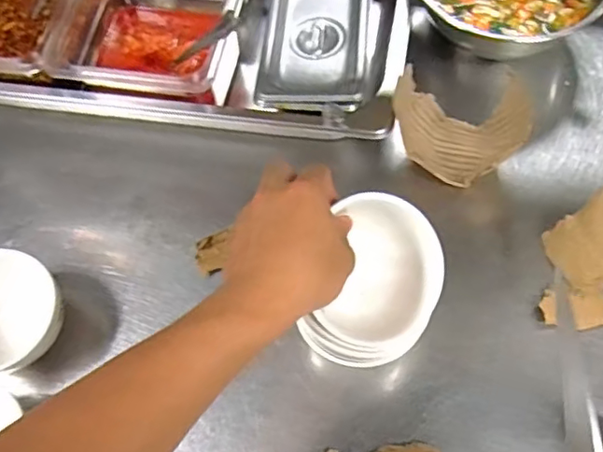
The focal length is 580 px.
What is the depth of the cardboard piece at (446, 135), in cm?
58.8
